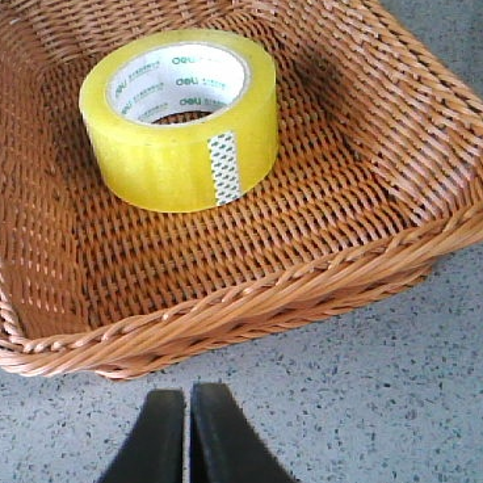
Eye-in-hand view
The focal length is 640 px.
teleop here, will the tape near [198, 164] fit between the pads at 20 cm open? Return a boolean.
True
